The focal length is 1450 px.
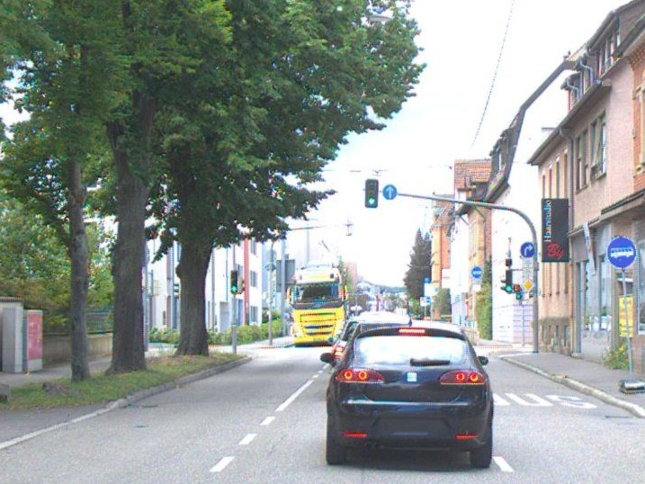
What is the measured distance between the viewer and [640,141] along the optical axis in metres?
35.3

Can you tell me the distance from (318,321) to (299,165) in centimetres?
2549

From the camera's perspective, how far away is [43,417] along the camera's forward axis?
22481 millimetres

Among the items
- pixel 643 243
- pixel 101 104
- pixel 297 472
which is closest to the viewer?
pixel 297 472

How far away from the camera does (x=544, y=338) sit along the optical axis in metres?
56.1

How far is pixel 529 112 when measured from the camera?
70.5 m

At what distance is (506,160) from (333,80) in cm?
3287

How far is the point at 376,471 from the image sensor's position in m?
14.1

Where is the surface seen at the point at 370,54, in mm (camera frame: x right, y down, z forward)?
(1517, -5677, 46427)

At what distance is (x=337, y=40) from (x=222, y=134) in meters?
4.54

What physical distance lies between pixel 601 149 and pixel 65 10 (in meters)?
18.6

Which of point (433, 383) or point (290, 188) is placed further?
point (290, 188)

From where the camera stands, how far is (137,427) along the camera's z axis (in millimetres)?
20746

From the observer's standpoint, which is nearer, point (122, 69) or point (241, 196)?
point (122, 69)

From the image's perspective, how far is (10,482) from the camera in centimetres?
1411

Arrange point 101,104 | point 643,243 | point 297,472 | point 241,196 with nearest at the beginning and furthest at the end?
1. point 297,472
2. point 101,104
3. point 643,243
4. point 241,196

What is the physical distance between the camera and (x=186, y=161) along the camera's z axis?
44.8 meters

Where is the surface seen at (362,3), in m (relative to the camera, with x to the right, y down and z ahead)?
(1.14, -6.47, 41.76)

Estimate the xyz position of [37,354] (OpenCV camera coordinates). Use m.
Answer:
(-7.46, 2.81, 38.69)

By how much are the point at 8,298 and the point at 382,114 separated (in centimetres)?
1385

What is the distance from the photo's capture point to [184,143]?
39.6 meters

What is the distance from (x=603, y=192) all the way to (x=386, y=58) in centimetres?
969
